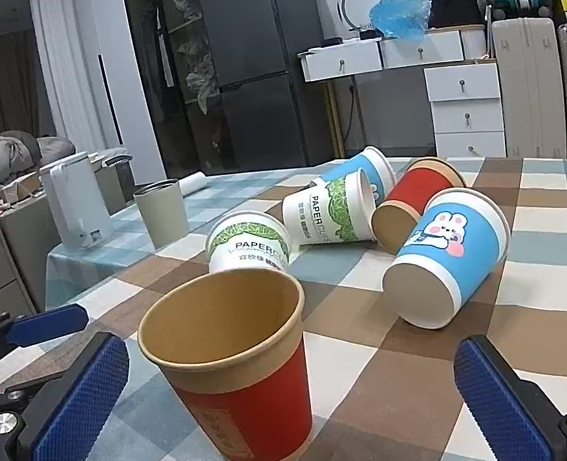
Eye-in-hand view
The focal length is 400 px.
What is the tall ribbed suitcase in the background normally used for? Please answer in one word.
Travel
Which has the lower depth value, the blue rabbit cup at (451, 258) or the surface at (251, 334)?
The surface at (251, 334)
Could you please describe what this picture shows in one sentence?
Several red, blue and white paper cups stand or lie on a checkered tablecloth in a room, with two blue-padded gripper fingers in the foreground.
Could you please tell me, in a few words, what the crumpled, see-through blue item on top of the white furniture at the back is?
A blue plastic bag
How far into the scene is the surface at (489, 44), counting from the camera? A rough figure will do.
149 centimeters
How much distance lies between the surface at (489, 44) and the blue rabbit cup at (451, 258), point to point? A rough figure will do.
175 centimeters
